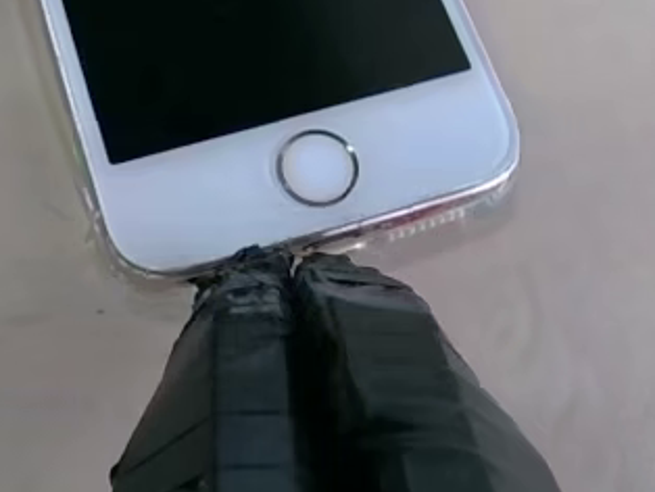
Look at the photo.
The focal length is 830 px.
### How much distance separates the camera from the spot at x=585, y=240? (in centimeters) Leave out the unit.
12.1

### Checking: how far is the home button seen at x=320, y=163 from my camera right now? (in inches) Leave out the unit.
4.1

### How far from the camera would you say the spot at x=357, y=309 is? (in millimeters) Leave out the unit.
78

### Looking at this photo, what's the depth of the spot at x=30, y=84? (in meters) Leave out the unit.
0.112

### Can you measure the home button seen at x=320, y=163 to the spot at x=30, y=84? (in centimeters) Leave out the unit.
4.4

